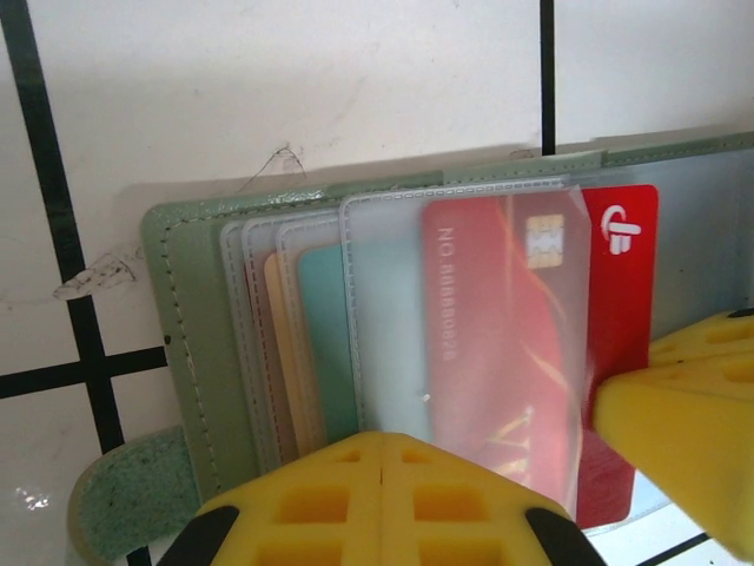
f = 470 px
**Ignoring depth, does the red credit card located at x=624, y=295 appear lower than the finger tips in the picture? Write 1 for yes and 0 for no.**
0.

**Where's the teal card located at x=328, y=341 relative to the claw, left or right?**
Left.

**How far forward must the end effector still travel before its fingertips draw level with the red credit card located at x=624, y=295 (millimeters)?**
23mm.

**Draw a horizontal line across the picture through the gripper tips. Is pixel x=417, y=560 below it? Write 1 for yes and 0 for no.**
1.

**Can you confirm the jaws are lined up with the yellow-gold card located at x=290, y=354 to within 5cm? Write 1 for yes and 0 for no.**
1

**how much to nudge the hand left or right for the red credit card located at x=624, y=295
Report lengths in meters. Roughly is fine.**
Right: 0.05m.

